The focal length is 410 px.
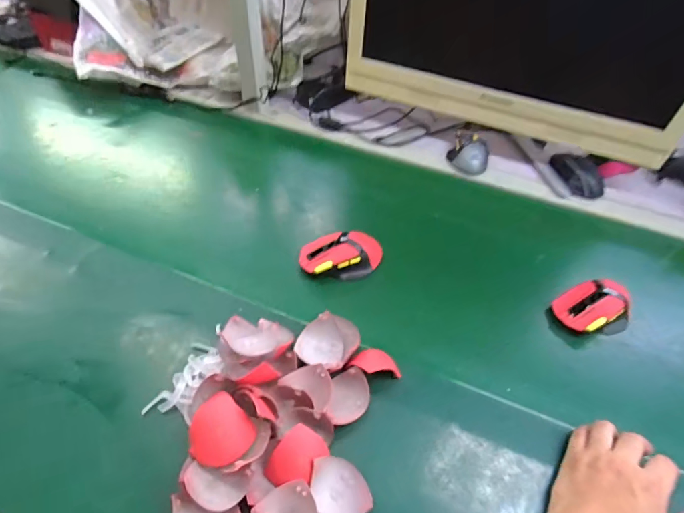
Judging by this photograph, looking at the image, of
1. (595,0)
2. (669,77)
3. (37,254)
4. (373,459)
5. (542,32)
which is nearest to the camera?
(373,459)

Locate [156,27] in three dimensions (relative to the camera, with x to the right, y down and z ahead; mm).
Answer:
(-411, -509, 910)

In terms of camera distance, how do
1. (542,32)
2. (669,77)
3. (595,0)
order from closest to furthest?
(669,77), (595,0), (542,32)

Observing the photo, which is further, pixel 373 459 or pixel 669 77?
pixel 669 77

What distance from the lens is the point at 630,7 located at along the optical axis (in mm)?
692

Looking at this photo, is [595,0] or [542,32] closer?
[595,0]

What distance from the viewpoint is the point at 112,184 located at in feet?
2.298

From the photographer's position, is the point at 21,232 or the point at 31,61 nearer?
the point at 21,232

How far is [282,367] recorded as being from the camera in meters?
0.467

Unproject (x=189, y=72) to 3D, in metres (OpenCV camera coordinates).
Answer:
(-0.325, -0.392, 0.874)

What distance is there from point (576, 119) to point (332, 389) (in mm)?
651

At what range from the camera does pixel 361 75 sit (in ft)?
2.587

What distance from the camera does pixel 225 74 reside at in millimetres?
825

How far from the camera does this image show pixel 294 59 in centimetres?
85.1

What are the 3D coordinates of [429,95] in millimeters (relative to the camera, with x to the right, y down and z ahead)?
(162, -301, 765)

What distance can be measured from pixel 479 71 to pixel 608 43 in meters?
0.366

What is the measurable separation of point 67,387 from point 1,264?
0.812 feet

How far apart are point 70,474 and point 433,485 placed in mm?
360

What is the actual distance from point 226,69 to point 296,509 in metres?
0.805

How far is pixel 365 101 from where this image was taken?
3.047 feet

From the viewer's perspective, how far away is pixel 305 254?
0.586m

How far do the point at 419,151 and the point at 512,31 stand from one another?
0.426 metres

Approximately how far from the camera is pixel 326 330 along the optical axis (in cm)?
48.7
